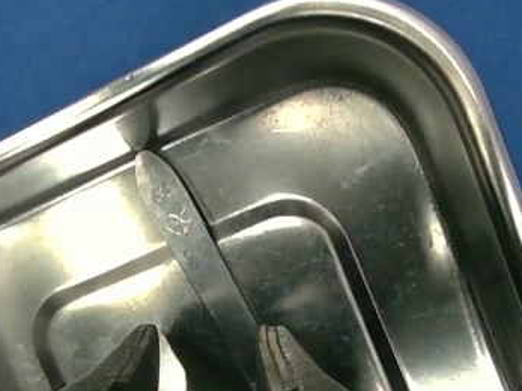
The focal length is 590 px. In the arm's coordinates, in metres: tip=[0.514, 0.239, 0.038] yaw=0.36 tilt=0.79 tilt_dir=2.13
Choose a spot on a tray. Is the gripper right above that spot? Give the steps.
Tray: pixel (324, 125)
Going straight down, the gripper lands at: (216, 325)
Offset right in the image ≈ 0.028 m
Offset up in the image ≈ 0.051 m
Image right, in the arm's axes = (cos(yaw), sin(yaw)) = (cos(0.36), sin(0.36)) = (0.936, 0.352)
Image up, in the arm's axes = (-sin(yaw), cos(yaw)) = (-0.352, 0.936)
Move = offset right × image right + offset up × image up = 0.028 × (0.936, 0.352) + 0.051 × (-0.352, 0.936) = (0.008, 0.058) m
Target = tip + move = (0.514, 0.239) + (0.008, 0.058) = (0.522, 0.297) m
Distance to move = √(0.008² + 0.058²) = 0.059 m
Lined up (within 0.02 m)? 0.059 ≥ 0.02, so no
